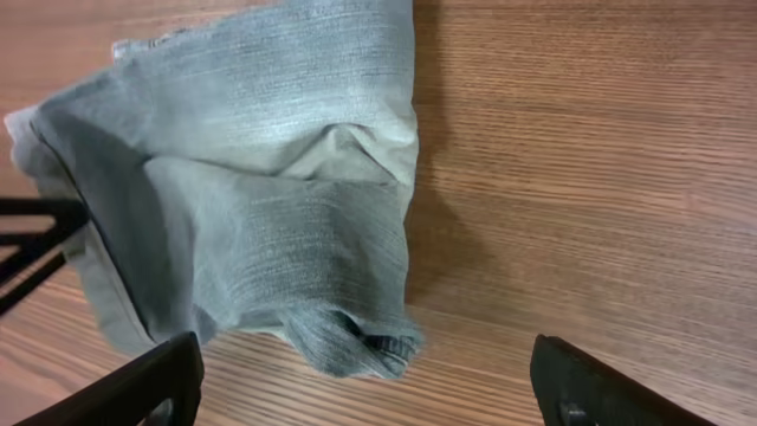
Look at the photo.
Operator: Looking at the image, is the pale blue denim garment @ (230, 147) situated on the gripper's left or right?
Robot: left
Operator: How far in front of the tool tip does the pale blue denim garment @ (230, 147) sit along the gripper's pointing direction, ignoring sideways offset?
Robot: 175 mm
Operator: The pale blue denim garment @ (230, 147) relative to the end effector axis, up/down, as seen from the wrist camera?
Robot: up by 5 mm
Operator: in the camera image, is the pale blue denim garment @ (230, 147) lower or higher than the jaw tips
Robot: higher
